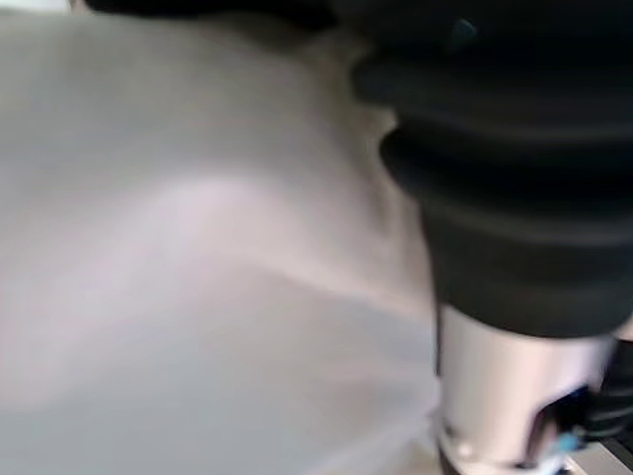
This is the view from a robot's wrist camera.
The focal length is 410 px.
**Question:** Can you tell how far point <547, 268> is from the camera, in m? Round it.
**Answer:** Estimated at 0.08 meters.

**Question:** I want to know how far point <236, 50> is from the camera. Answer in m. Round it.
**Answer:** The camera is 0.10 meters from point <236, 50>.

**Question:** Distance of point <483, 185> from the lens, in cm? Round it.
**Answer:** Point <483, 185> sits about 7 centimeters away.

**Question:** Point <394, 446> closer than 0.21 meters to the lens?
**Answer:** Yes

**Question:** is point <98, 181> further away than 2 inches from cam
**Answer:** Yes

